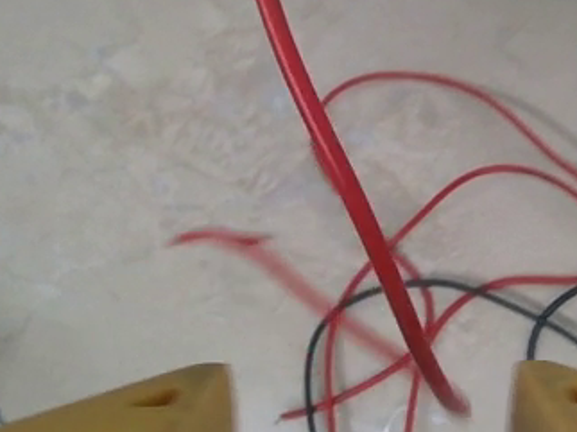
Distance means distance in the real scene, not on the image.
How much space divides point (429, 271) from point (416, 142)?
2.47 inches

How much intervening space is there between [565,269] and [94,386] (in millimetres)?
234

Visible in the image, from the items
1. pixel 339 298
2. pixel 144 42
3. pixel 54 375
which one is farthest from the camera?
pixel 144 42

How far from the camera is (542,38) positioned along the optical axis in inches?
12.76

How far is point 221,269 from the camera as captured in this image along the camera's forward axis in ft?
1.181

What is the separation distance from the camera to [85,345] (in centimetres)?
37.9

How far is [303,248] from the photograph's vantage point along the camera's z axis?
345 millimetres

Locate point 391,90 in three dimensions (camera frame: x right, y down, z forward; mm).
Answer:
(52, -63, 348)

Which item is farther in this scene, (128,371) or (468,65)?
(128,371)

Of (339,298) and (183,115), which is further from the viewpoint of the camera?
(183,115)

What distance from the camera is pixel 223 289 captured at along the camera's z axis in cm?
35.7

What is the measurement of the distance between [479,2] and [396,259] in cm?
13.6

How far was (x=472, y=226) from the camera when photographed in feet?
1.039

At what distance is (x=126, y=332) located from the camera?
1.219ft

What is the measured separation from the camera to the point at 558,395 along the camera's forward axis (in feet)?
0.264

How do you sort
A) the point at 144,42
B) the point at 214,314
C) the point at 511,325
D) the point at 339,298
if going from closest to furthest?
the point at 511,325, the point at 339,298, the point at 214,314, the point at 144,42

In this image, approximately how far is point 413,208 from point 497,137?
0.052 m

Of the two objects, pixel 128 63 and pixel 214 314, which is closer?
pixel 214 314

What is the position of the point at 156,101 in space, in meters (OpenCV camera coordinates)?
(-0.073, -0.065, 0.401)

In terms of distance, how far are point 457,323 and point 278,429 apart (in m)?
0.094

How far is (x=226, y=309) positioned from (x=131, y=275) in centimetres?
5.8

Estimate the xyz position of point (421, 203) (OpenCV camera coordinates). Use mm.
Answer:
(63, -6, 328)

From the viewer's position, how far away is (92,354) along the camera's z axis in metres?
0.376
